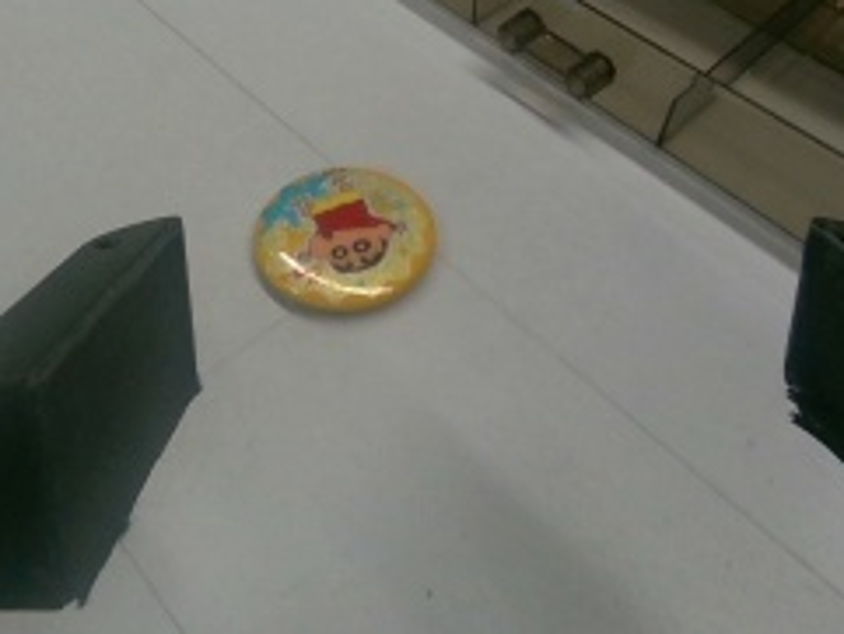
Query: Distance of the round domed badge from the lens in inches?
Result: Roughly 7.3 inches from the viewpoint.
Query: What's the minimum gripper opening that fits around the round domed badge in inches?
Result: Best guess: 1.7 inches.
